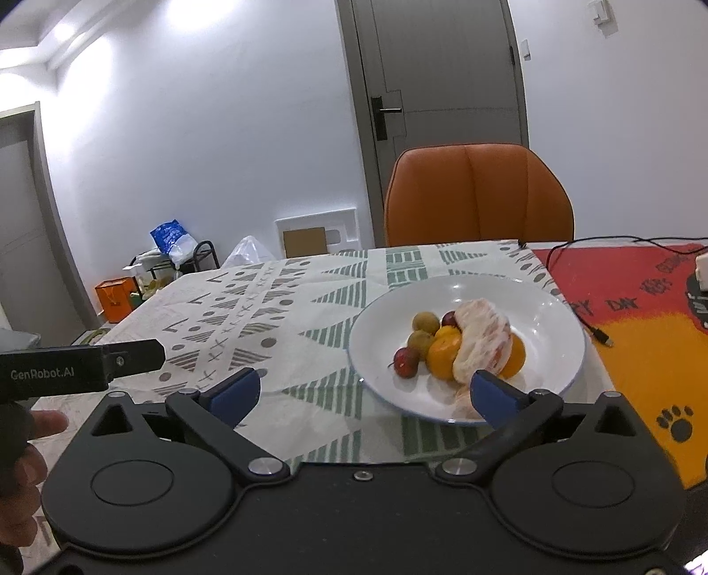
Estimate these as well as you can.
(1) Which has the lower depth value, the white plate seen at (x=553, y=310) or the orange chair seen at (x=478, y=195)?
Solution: The white plate.
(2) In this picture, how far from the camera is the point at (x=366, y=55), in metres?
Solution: 1.345 m.
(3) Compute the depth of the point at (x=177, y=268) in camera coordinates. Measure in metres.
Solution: 1.740 m.
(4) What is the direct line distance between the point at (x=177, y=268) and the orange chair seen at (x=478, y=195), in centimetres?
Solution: 170.0 cm.
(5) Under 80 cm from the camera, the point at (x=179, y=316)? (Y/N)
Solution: Y.
